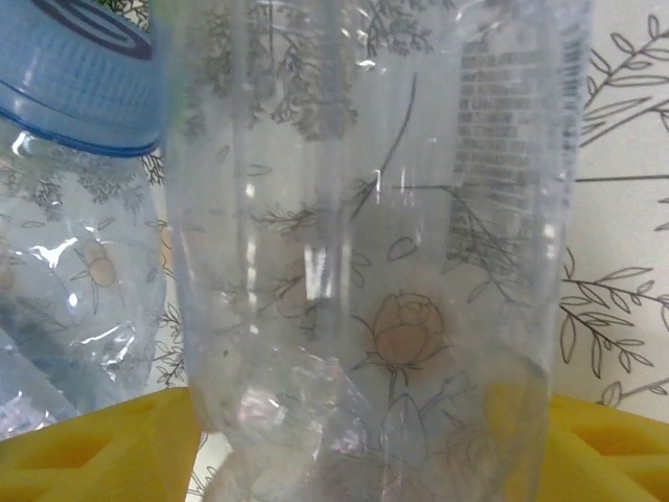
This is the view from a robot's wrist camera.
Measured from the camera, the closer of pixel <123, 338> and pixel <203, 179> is pixel <203, 179>.
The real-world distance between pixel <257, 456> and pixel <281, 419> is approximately eighteen millimetres.
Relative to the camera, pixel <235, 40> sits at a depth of eighty-nine millimetres.
